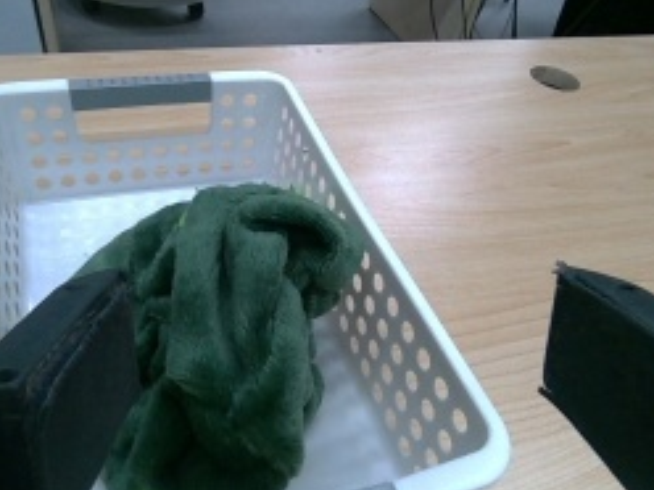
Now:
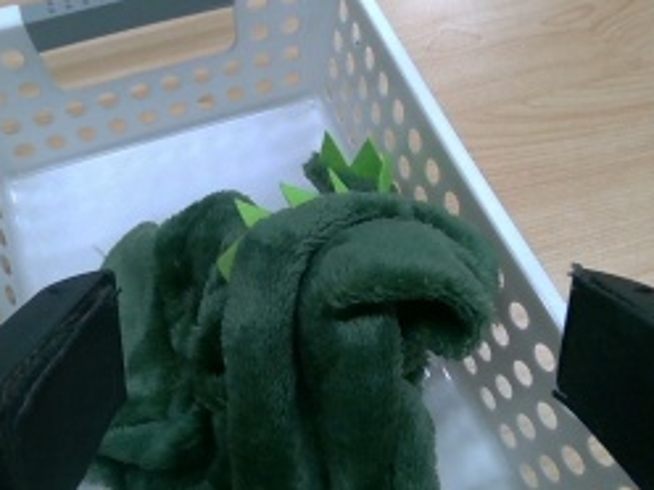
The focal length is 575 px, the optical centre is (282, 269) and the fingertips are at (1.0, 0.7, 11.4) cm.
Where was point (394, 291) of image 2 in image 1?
[283, 212]
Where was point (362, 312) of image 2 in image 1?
[265, 229]
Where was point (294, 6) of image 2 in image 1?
[252, 108]
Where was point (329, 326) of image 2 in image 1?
[243, 229]
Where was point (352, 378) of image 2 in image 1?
[253, 255]
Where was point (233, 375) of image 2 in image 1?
[182, 256]
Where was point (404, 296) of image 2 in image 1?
[290, 216]
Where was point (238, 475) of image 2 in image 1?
[175, 313]
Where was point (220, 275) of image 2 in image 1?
[179, 227]
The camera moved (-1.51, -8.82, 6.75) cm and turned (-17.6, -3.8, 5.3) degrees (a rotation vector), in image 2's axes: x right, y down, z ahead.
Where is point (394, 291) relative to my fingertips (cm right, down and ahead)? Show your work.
Match in image 1: (283, 212)
Lens distortion: small
With the camera's turn undone = (283, 212) rotated by (17.6, 3.8, -5.3) degrees = (309, 20)
Disparity in y = 20 − 291 = -271 px
Pixels from centre = 20 − 269 = -249 px
Depth = (focal length × move down − pixels from centre × move ahead) ÷ disparity = (575 × (-8.82) − (-249) × 6.75) ÷ (-271) = (-5071.5 − (-1680.75)) ÷ (-271) = -3390.75 ÷ (-271) = 12.5 cm
Right of the camera = (x − centre x) × depth ÷ focal length = (394 − 282) × 12.5 ÷ 575 = 2.4 cm
Down from the camera = (y − centre y) × depth ÷ focal length = (291 − 269) × 12.5 ÷ 575 = 0.5 cm
From the fingertips = (right, down, depth) − fingertips = (2.4, 0.5, 12.5) − (1.0, 0.7, 11.4) = (1.4, -0.2, 1.1) cm
Is that point where the fingertips would close? maybe
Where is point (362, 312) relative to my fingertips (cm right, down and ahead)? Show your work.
Match in image 1: (265, 229)
Lens distortion: small
With the camera's turn undone = (265, 229) rotated by (17.6, 3.8, -5.3) degrees = (291, 42)
Disparity in y = 42 − 312 = -270 px
Pixels from centre = 42 − 269 = -227 px
Depth = (focal length × move down − pixels from centre × move ahead) ÷ disparity = (575 × (-8.82) − (-227) × 6.75) ÷ (-270) = (-5071.5 − (-1532.25)) ÷ (-270) = -3539.25 ÷ (-270) = 13.1 cm
Right of the camera = (x − centre x) × depth ÷ focal length = (362 − 282) × 13.1 ÷ 575 = 1.8 cm
Down from the camera = (y − centre y) × depth ÷ focal length = (312 − 269) × 13.1 ÷ 575 = 1.0 cm
From the fingertips = (right, down, depth) − fingertips = (1.8, 1.0, 13.1) − (1.0, 0.7, 11.4) = (0.8, 0.3, 1.7) cm
Is that point where the fingertips would close? no
